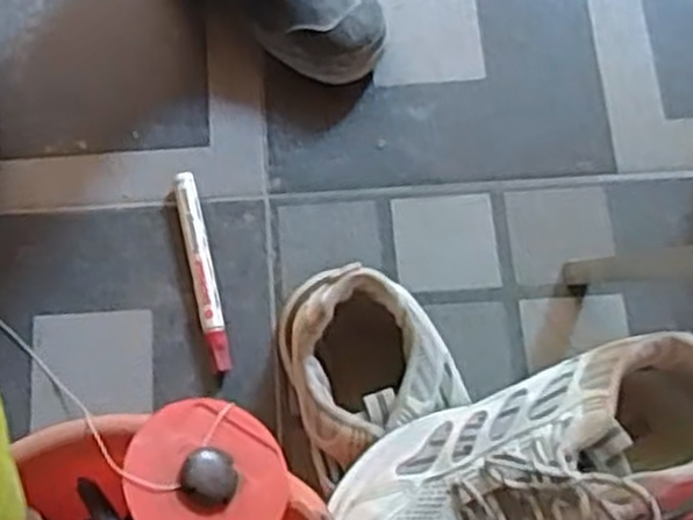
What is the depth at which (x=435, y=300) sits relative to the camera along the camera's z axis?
654mm

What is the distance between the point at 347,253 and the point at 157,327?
5.70 inches

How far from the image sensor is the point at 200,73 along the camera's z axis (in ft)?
2.322

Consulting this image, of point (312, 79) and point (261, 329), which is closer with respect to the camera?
point (261, 329)

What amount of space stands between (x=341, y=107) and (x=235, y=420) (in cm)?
33.1

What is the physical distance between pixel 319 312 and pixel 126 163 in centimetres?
22.4

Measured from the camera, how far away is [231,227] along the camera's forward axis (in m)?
0.667

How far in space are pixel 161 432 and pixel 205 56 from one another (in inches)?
14.73

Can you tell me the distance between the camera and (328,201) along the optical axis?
67.3 cm

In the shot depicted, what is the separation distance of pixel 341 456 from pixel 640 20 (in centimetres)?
42.7

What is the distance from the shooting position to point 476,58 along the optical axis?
2.381ft

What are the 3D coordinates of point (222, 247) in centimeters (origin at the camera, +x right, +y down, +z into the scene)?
(-8.9, -0.9, 66.0)

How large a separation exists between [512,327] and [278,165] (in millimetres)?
204

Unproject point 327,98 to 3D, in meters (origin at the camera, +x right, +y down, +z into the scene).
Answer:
(-0.016, -0.122, 0.710)

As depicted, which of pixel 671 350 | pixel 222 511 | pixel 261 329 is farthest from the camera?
pixel 261 329

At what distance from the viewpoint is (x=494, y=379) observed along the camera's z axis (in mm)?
630

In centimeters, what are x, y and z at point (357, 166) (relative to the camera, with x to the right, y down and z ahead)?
(0.7, -6.7, 68.5)

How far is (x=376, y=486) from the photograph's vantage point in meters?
0.494

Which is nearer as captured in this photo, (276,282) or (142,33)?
(276,282)

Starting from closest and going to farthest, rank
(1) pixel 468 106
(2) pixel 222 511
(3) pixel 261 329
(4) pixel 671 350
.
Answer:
(2) pixel 222 511 → (4) pixel 671 350 → (3) pixel 261 329 → (1) pixel 468 106

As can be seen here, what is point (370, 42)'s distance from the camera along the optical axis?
678 mm

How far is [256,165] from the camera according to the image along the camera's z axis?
683 millimetres

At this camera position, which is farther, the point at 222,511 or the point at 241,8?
the point at 241,8
